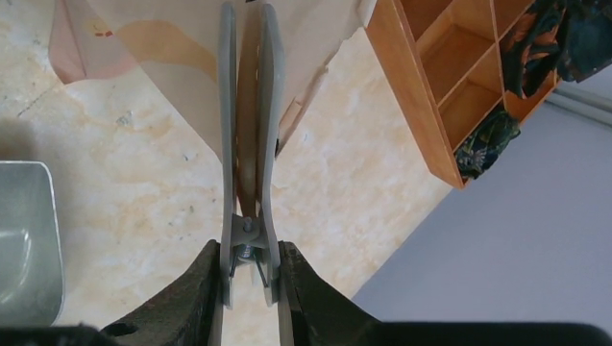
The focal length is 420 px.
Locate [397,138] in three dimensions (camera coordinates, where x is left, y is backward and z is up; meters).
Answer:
(-0.100, -0.474, 0.037)

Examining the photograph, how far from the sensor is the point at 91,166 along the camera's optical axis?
265mm

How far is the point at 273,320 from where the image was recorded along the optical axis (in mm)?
77

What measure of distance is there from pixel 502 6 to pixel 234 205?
1.294 ft

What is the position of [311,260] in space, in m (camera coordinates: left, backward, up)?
(-0.006, -0.493, -0.105)

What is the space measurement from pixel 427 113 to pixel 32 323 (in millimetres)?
371

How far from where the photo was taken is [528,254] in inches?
24.31

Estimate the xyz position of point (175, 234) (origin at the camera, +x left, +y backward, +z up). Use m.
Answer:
(0.111, -0.340, -0.052)

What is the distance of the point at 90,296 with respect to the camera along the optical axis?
0.315 meters

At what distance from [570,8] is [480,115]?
12.2 centimetres

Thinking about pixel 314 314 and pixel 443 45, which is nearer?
pixel 314 314

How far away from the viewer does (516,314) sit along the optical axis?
23.11 inches

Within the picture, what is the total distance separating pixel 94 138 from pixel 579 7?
44.9cm

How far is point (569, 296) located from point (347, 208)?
337 millimetres

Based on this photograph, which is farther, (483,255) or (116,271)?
(483,255)

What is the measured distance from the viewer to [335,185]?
44.7cm

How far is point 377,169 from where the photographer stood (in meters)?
0.482

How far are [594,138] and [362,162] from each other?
0.420 m

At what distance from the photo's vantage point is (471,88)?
48.8cm

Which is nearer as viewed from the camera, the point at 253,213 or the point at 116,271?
the point at 253,213

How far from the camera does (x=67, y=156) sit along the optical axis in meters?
0.251

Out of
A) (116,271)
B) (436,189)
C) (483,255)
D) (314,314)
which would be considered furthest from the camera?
(483,255)

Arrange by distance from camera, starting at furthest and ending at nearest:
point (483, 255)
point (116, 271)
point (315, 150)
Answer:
point (483, 255) → point (315, 150) → point (116, 271)
